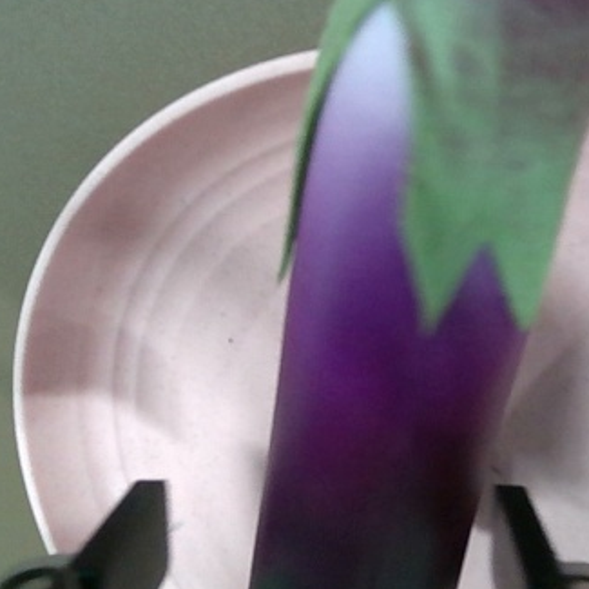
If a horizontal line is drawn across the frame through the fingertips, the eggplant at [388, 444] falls above it.
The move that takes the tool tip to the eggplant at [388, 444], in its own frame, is 0.013m to the right, 0.043m up and 0.060m back.
